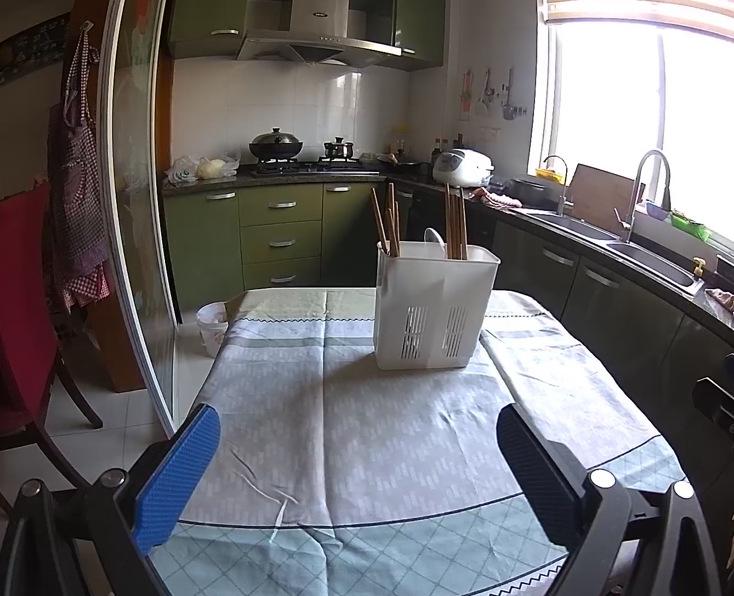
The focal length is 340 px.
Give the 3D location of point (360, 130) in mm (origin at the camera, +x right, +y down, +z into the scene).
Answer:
(-41, -1233, 2268)

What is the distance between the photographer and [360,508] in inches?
9.98

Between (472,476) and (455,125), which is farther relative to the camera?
(455,125)

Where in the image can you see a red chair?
(15,307)

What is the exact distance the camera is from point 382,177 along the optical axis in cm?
189.0

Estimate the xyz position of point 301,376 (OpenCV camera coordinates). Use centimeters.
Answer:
(-8.2, 9.8, 41.2)

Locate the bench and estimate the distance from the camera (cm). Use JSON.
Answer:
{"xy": [388, 438], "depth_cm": 33.1}

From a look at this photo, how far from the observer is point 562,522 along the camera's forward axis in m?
0.06

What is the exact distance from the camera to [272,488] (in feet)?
0.86

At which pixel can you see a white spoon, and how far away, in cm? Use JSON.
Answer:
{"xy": [434, 239], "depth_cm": 42.9}

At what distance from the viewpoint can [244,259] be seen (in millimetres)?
1773

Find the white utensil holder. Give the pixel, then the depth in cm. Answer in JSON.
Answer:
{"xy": [434, 307], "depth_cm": 39.5}

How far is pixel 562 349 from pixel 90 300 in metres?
1.45

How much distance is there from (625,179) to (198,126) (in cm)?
239.3

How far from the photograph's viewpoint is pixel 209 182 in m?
1.52

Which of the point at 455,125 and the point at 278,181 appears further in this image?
the point at 455,125

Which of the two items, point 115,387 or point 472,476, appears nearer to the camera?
point 472,476

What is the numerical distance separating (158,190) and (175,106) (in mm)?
744

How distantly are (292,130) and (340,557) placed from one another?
2.34 meters

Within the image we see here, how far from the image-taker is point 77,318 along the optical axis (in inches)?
56.01

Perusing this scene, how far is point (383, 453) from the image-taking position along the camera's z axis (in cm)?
31.2
